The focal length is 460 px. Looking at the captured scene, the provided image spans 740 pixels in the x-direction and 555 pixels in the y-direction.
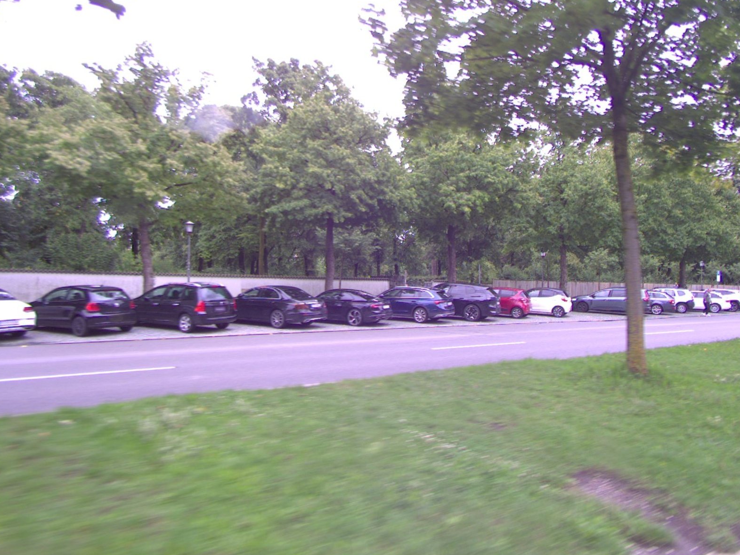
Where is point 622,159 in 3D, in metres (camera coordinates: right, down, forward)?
(3.40, -1.52, 6.20)

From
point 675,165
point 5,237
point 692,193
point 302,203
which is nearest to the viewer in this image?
point 675,165

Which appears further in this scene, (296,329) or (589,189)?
(589,189)

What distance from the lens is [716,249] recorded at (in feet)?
131

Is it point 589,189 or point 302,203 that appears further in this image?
point 589,189

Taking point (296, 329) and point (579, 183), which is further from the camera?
point (579, 183)

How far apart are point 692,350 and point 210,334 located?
12.7 meters

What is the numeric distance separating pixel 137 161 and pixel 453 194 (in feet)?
43.7

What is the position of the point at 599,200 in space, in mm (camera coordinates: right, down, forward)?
(14356, -4633, 28812)

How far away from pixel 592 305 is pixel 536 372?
24.9 meters

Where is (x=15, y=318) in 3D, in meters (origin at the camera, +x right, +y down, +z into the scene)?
(-9.59, 1.06, 12.67)

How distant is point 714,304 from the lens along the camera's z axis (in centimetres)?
3231

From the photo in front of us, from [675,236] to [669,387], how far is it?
30.9m

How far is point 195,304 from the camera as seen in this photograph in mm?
14943

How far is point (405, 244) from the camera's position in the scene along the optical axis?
6187 centimetres

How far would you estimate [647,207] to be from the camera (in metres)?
30.6

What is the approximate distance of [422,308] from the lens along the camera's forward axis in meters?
19.8

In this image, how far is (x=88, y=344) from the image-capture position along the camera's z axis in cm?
1182

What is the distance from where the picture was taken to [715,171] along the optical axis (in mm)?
10094

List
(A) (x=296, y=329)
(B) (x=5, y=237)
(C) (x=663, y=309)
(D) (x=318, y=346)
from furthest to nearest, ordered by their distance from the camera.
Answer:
(C) (x=663, y=309)
(B) (x=5, y=237)
(A) (x=296, y=329)
(D) (x=318, y=346)

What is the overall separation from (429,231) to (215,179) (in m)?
11.5

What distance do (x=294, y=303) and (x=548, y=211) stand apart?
20256mm

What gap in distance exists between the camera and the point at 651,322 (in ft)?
62.2
